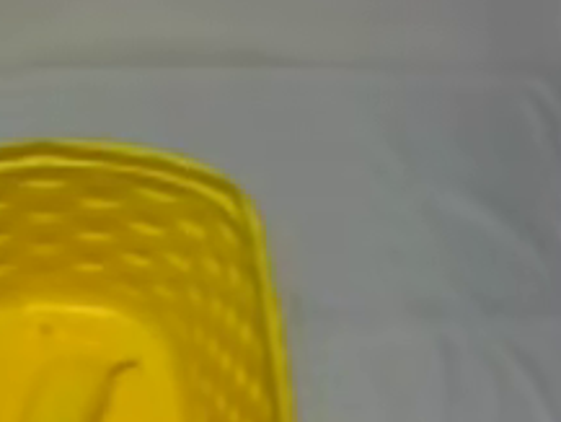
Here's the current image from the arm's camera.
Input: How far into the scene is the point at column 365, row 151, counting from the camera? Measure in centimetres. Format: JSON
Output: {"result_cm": 59.4}
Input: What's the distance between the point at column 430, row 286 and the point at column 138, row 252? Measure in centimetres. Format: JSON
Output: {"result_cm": 16.5}
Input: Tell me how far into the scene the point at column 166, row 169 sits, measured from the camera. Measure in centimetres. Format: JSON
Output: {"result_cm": 43.3}
